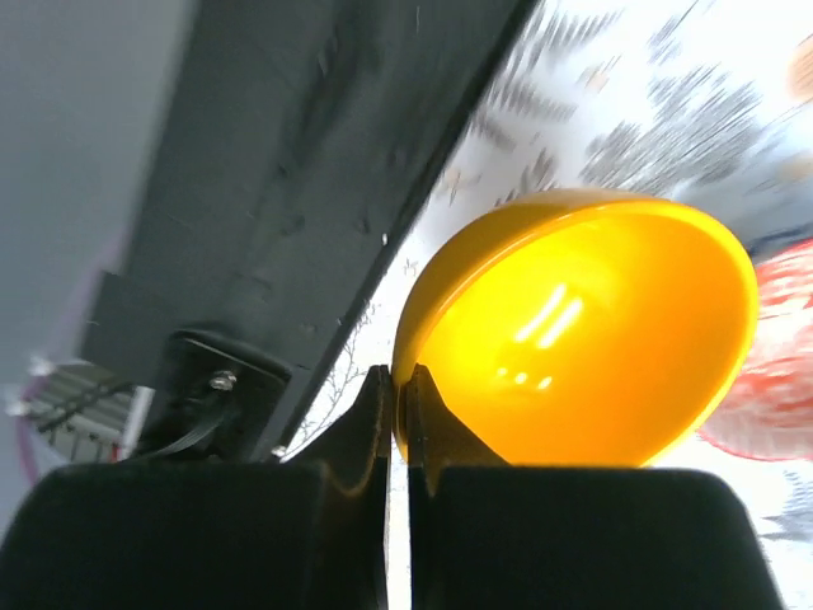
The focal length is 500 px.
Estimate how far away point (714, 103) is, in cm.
21.6
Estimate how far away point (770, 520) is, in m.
0.340
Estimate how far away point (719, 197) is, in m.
0.236
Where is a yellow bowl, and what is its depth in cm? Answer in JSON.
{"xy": [579, 324], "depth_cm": 18.3}
